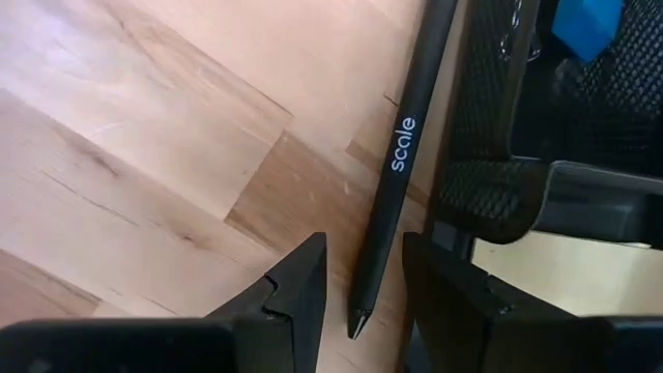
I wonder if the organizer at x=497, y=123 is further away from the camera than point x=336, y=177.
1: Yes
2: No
2
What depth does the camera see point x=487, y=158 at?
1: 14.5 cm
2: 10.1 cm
2
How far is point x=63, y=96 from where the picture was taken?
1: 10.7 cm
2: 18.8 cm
1
